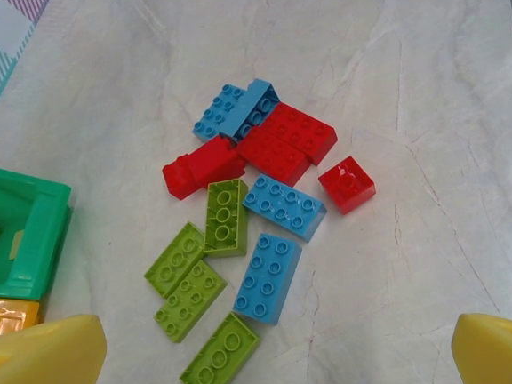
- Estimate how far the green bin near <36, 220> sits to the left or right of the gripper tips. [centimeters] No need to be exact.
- 24 cm to the left
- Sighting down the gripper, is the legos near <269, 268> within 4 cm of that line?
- no
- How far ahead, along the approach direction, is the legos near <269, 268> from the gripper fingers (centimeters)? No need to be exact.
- approximately 15 cm
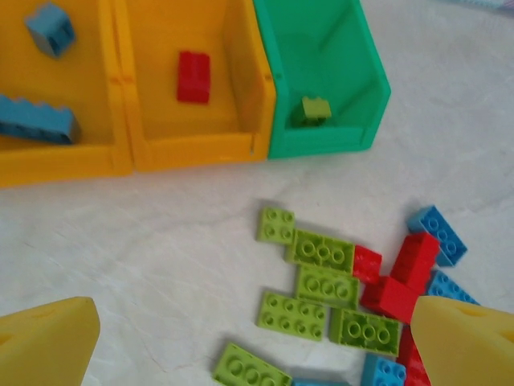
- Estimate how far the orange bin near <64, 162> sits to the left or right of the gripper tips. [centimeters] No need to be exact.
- 15 cm to the left
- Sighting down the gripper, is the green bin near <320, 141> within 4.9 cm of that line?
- no
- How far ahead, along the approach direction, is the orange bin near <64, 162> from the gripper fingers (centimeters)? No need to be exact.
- approximately 16 cm
